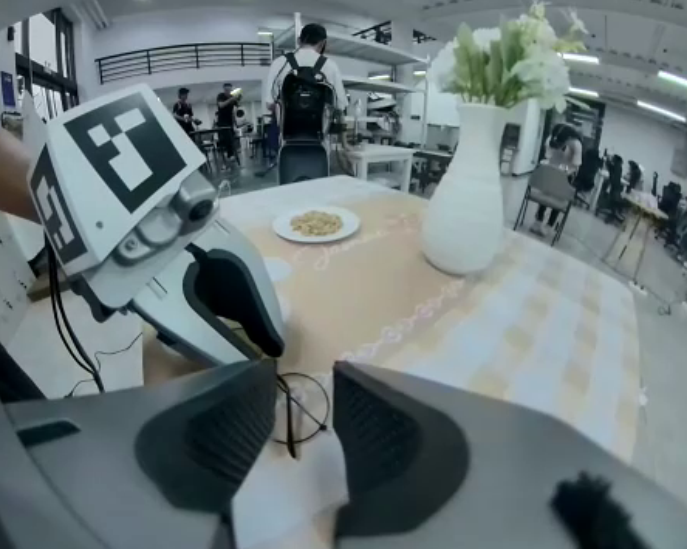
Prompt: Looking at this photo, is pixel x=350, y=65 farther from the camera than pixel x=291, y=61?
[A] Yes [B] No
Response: [A]

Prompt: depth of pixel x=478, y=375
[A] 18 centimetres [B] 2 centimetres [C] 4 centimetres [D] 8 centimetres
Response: [A]

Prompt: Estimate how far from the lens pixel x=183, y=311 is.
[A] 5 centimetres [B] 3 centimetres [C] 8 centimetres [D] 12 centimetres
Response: [D]

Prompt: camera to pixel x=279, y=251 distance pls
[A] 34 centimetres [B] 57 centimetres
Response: [A]

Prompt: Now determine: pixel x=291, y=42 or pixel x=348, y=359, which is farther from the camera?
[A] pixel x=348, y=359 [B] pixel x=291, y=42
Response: [B]

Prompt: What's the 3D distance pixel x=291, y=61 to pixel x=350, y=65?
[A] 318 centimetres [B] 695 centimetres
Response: [A]

